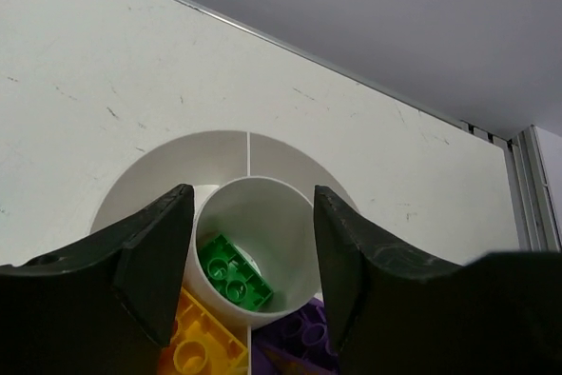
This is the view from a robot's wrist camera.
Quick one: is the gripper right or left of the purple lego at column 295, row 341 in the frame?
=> left
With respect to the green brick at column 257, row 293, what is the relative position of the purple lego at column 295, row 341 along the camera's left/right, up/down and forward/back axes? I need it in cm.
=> right: 1.8, down: 2.0 and back: 0.8
